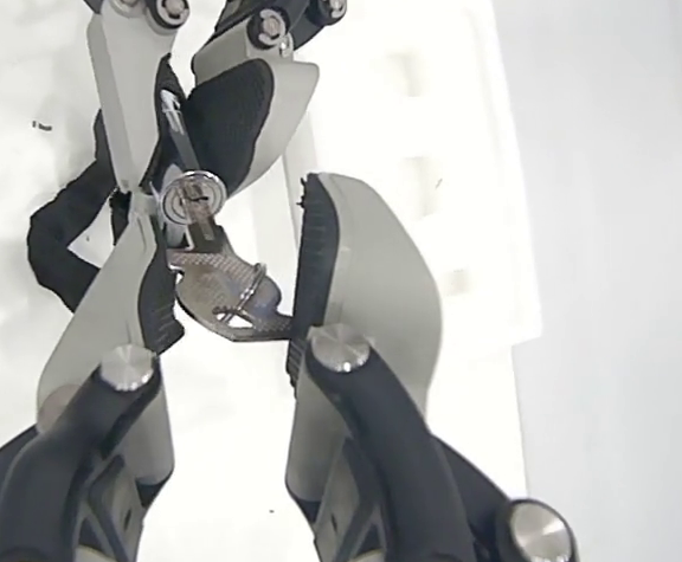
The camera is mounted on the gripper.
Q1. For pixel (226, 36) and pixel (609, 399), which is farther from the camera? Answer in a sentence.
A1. Of pixel (226, 36) and pixel (609, 399), the more distant from the viewpoint is pixel (609, 399).

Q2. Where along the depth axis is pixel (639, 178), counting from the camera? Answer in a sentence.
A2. The estimated depth of pixel (639, 178) from the camera is 1.7m.

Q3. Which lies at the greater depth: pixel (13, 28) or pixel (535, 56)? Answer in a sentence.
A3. Out of pixel (13, 28) and pixel (535, 56), the one further from the camera is pixel (535, 56).

